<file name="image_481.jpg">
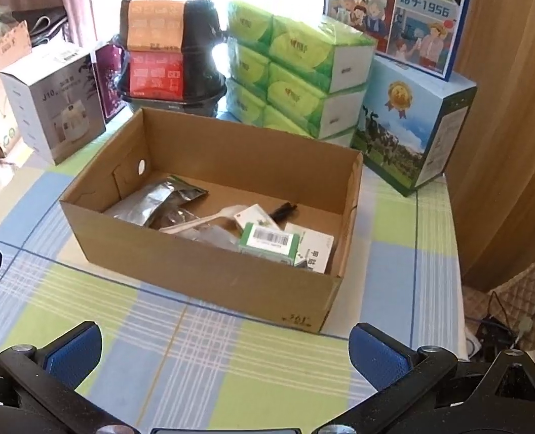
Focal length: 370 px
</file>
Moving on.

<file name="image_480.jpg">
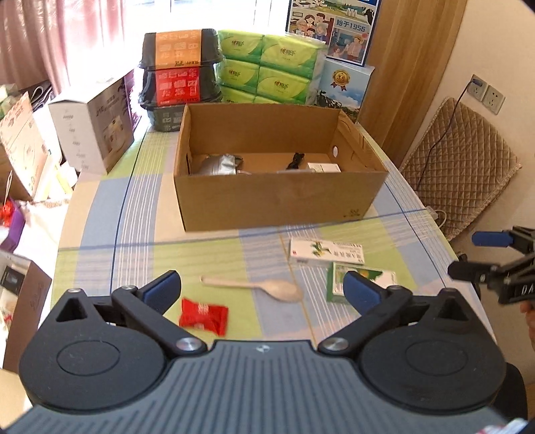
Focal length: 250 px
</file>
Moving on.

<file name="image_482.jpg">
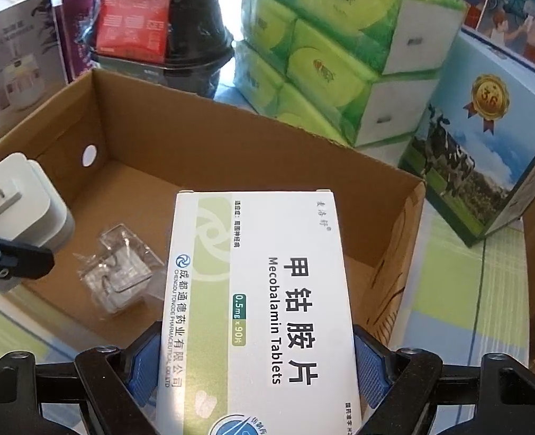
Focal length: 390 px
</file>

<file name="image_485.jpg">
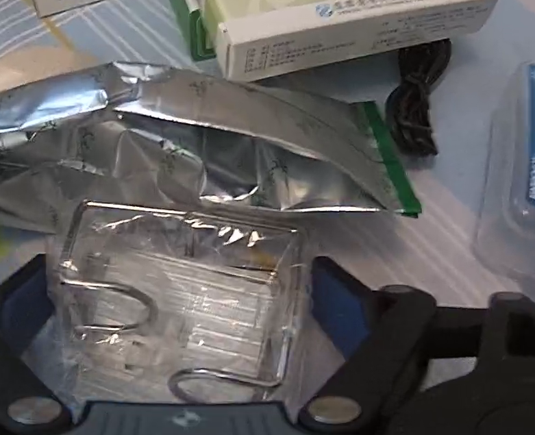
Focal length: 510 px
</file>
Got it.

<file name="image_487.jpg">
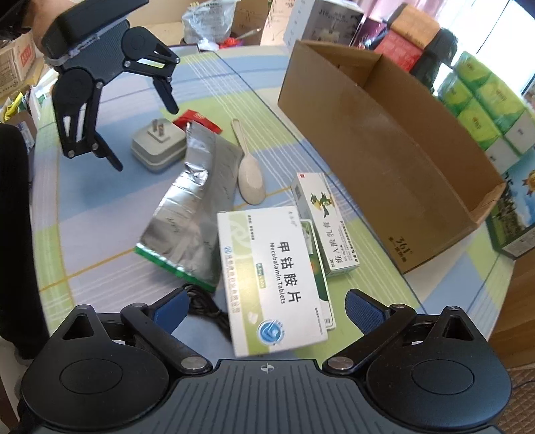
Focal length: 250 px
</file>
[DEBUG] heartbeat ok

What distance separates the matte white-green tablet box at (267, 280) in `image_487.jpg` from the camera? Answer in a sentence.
The depth of the matte white-green tablet box at (267, 280) in `image_487.jpg` is 19.0 cm.
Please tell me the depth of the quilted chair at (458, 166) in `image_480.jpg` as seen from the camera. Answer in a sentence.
The z-distance from the camera to the quilted chair at (458, 166) in `image_480.jpg` is 73.0 cm.
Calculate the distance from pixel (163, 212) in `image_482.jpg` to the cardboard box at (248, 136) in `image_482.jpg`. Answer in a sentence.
A string stretched from pixel (163, 212) in `image_482.jpg` to the cardboard box at (248, 136) in `image_482.jpg` would measure 13.4 cm.
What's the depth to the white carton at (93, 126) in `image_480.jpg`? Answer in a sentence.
The z-distance from the camera to the white carton at (93, 126) in `image_480.jpg` is 37.5 cm.
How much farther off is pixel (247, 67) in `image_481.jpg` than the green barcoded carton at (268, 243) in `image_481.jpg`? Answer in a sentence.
Compared with the green barcoded carton at (268, 243) in `image_481.jpg`, pixel (247, 67) in `image_481.jpg` is farther from the lens by 26.9 cm.
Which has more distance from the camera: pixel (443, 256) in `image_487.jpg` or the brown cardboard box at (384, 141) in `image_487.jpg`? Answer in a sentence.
Given the brown cardboard box at (384, 141) in `image_487.jpg` and pixel (443, 256) in `image_487.jpg`, the farther one from the lens is pixel (443, 256) in `image_487.jpg`.
